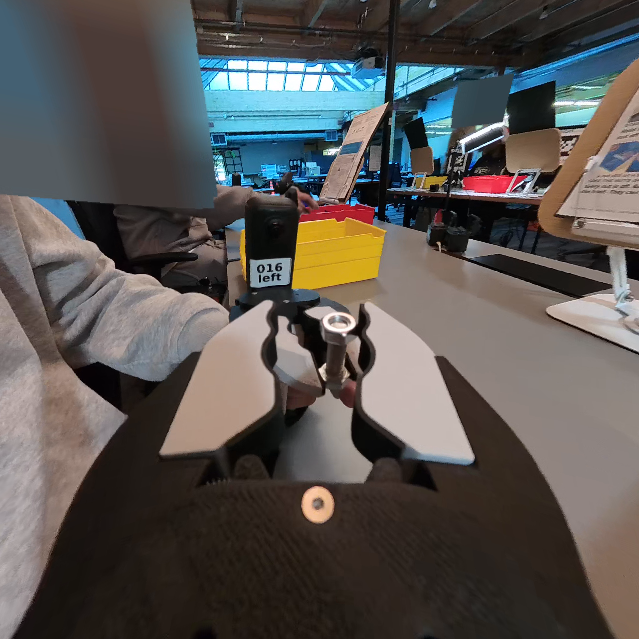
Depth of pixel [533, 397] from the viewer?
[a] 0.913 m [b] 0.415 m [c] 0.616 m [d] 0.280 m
d

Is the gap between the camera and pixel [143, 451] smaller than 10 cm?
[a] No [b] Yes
b

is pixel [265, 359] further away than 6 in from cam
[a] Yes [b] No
b

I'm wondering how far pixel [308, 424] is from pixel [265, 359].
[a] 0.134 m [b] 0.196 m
b

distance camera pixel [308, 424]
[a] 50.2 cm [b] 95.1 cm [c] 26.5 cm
c

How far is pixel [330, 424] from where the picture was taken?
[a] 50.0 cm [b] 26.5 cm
b

